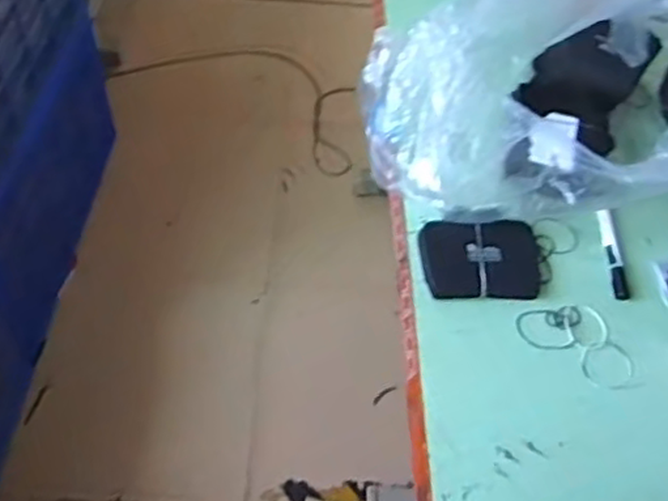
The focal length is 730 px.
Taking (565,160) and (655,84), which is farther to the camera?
(655,84)

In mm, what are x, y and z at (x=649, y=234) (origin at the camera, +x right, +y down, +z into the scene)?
(388, -21, 891)

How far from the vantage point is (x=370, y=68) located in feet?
3.144

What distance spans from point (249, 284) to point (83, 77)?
642 millimetres

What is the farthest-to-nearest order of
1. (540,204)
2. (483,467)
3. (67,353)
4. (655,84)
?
1. (67,353)
2. (655,84)
3. (540,204)
4. (483,467)

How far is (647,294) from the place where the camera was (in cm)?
84.4

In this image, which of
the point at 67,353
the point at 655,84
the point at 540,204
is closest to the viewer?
the point at 540,204

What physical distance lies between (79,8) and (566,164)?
134.4 centimetres

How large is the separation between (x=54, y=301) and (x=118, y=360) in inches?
7.70

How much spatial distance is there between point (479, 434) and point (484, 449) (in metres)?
0.015

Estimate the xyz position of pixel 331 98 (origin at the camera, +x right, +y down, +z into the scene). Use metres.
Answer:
(-0.006, -0.434, 2.052)

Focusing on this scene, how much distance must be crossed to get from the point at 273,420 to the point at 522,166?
90.0 cm

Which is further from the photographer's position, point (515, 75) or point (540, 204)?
point (515, 75)

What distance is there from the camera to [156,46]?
217.5cm

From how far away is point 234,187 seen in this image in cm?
188.7

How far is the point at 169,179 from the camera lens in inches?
73.85

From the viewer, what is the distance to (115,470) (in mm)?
1459

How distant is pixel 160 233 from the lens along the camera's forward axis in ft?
5.796

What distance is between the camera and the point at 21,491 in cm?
138.9

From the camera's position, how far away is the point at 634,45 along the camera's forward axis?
35.50 inches

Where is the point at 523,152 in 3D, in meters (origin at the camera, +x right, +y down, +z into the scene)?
(0.229, -0.119, 0.869)

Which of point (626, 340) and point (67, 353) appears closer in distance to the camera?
point (626, 340)

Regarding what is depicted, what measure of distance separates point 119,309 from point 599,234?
3.717 feet
